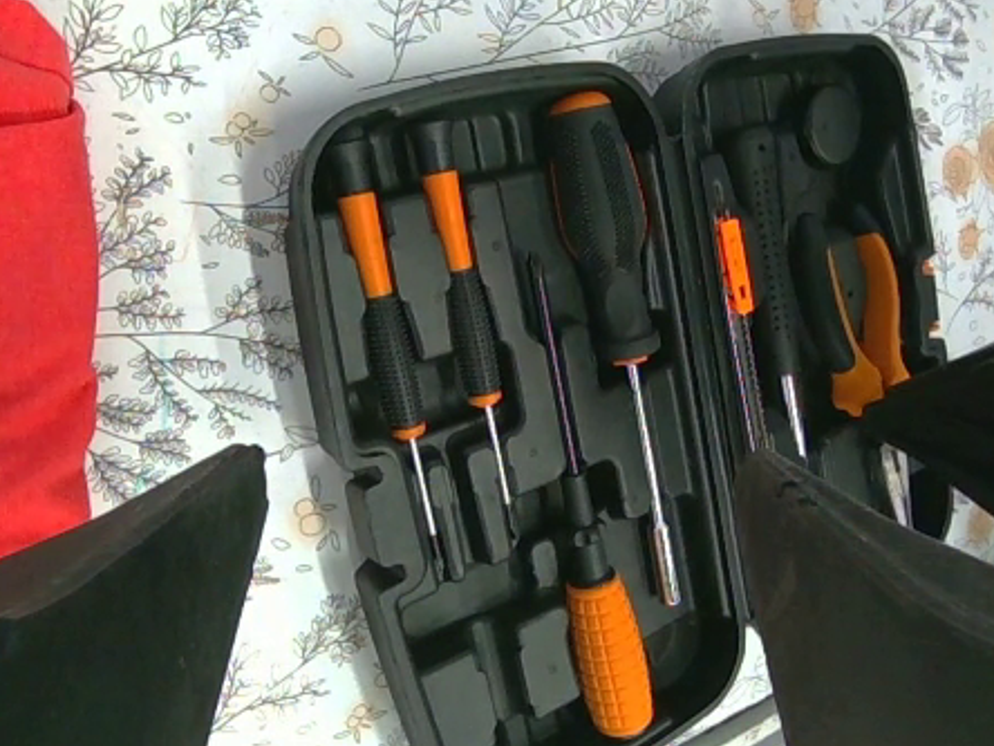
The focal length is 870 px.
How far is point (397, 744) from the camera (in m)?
0.309
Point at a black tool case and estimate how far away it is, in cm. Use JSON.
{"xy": [475, 659], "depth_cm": 29.6}
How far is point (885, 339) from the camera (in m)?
0.401
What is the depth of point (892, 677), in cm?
8.8
